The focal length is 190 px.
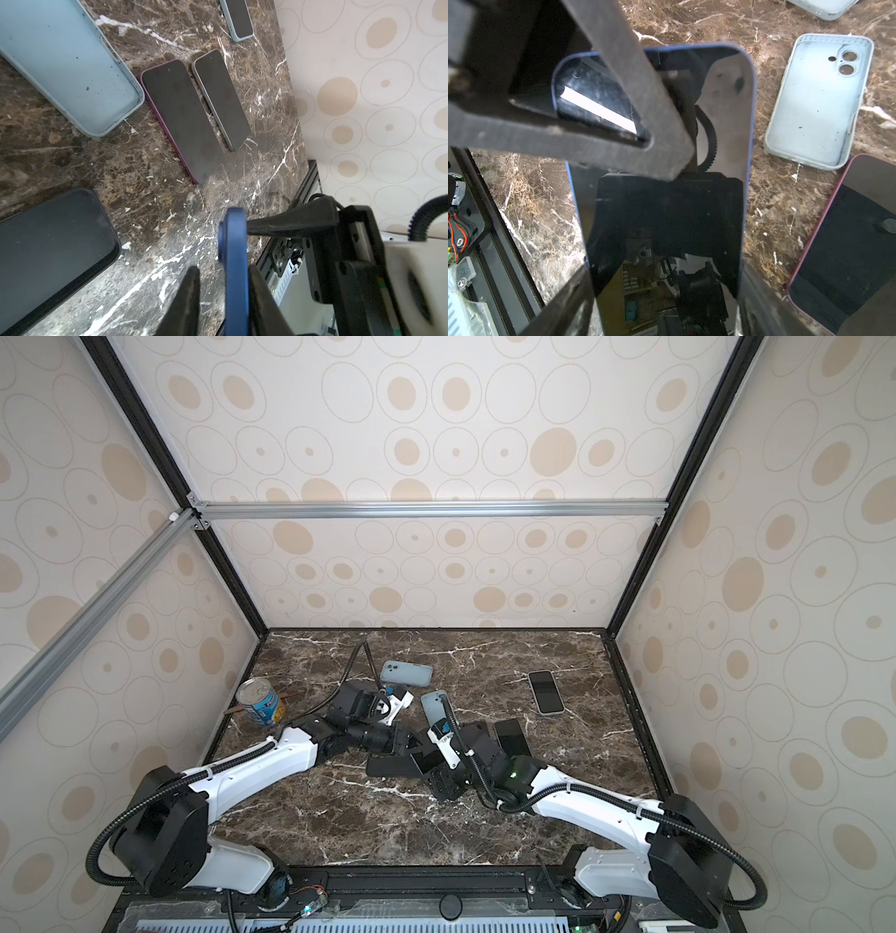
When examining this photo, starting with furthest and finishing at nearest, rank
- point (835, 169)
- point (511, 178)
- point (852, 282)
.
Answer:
1. point (511, 178)
2. point (835, 169)
3. point (852, 282)

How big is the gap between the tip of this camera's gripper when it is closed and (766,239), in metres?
0.135

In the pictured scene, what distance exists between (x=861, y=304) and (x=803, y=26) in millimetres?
285

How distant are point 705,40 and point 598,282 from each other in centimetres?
30.2

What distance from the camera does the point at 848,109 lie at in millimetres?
201

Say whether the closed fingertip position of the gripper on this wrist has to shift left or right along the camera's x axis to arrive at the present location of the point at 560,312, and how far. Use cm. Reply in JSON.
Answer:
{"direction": "left", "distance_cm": 3.2}

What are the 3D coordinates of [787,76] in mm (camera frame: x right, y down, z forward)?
(136, -101, 227)

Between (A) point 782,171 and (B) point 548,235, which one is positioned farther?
(B) point 548,235

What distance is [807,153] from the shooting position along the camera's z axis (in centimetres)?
19.9

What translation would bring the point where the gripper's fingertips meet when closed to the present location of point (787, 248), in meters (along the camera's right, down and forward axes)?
(0.113, 0.021, 0.087)

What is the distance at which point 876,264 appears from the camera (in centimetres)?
15.9

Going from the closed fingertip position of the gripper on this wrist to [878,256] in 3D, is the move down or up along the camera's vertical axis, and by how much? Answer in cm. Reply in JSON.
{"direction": "down", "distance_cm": 1.8}

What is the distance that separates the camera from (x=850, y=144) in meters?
0.185

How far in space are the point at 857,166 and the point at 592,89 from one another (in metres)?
0.233

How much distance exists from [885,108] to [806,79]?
7.7 cm

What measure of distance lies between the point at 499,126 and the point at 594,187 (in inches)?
1.32

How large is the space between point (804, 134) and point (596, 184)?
219mm

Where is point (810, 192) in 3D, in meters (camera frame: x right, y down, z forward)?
(0.136, 0.022, 0.191)

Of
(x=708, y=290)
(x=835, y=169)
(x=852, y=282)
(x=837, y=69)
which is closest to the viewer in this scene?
(x=708, y=290)

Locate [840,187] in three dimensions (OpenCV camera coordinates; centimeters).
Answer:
(15.7, 1.7, 17.9)

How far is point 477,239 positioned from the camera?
0.254m

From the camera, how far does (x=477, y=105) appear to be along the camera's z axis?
4.9cm

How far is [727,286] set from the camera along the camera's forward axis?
0.270 ft

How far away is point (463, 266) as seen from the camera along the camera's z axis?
251mm

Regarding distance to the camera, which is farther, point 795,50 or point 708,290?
point 795,50

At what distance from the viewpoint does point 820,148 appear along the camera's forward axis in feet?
0.647
